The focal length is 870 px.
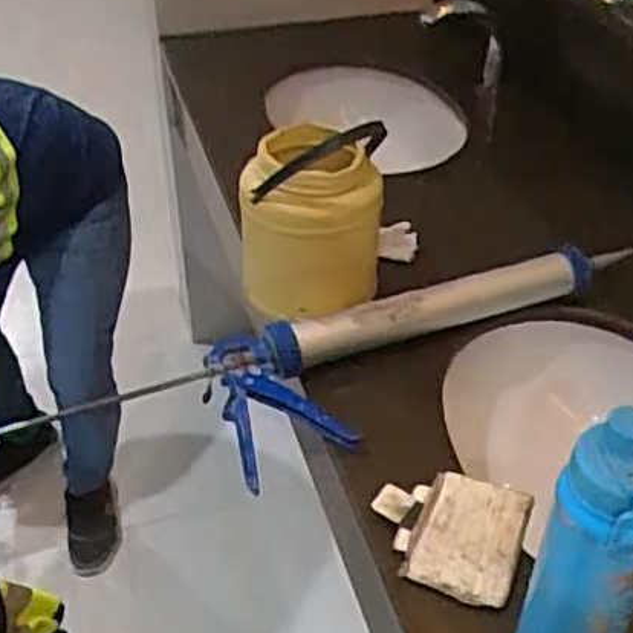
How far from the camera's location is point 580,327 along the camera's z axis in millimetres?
1070

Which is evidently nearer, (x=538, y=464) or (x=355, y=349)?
(x=355, y=349)

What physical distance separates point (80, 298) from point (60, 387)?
161 millimetres

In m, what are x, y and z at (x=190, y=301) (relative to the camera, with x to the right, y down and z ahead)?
(-0.318, -0.037, 2.198)

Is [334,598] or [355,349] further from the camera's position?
[334,598]

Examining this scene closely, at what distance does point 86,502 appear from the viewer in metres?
1.74

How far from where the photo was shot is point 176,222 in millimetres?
1963

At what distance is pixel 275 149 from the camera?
992 millimetres

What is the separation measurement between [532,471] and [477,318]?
27.8 centimetres

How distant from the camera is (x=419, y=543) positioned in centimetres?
78.8

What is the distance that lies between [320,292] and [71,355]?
660mm

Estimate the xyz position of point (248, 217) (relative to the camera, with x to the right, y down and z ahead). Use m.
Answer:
(-0.073, -0.107, 0.941)

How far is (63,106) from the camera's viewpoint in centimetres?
135.9

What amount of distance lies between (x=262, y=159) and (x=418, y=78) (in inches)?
27.10

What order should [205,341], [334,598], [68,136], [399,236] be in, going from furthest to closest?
[205,341] > [334,598] > [68,136] > [399,236]

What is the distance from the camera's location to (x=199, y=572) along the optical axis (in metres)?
1.73

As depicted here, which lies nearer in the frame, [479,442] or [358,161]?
[358,161]

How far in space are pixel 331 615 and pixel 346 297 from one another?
86.4 centimetres

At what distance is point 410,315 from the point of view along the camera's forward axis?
3.223 ft

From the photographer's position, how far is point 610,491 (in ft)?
1.79

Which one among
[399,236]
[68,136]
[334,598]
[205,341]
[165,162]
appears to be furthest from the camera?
[205,341]

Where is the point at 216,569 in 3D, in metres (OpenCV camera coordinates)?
(-0.199, 0.504, 1.727)

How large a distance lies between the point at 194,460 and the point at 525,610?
1.23m
